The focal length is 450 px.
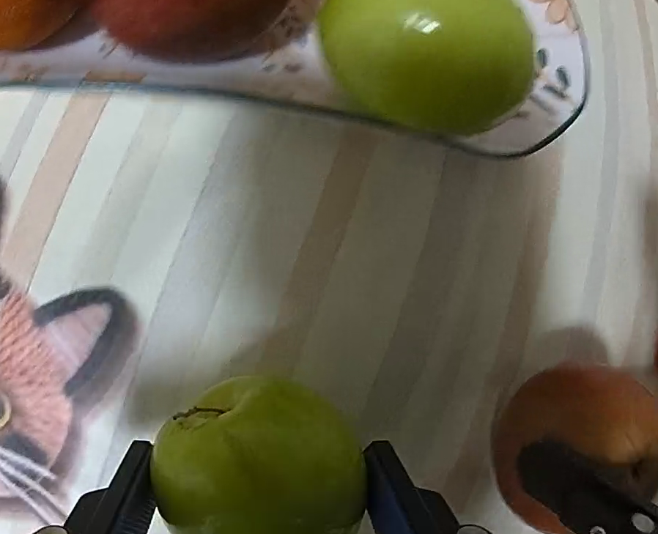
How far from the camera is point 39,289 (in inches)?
4.93

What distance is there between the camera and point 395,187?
160 mm

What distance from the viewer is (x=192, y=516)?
0.077 metres

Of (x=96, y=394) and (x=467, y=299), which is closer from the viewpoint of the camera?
(x=96, y=394)

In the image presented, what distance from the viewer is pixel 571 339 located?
17.6 cm

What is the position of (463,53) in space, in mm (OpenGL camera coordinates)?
(36, 55, -103)

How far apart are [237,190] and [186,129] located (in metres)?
0.028

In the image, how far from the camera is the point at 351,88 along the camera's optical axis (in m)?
0.117

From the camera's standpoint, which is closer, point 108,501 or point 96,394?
point 108,501

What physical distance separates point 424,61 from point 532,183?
0.321 ft

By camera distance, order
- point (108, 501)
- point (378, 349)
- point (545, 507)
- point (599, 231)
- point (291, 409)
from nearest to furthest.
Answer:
point (108, 501)
point (291, 409)
point (545, 507)
point (378, 349)
point (599, 231)

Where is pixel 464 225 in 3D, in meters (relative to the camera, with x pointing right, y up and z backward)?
(0.052, 0.016, -0.166)

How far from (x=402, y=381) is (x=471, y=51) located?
4.27 inches

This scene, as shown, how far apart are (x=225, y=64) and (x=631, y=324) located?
21.3 cm

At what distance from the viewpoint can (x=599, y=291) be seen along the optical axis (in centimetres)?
18.4

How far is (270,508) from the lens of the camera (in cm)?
7.8

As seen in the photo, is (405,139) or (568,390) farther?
(405,139)

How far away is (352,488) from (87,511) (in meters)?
0.056

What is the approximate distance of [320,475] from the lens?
8.6 cm

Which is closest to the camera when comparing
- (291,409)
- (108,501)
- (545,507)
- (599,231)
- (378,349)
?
(108,501)

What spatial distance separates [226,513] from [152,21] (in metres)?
0.121

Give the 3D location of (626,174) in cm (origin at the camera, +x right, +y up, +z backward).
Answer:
(15.9, 5.4, -19.8)

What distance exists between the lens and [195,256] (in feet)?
0.458
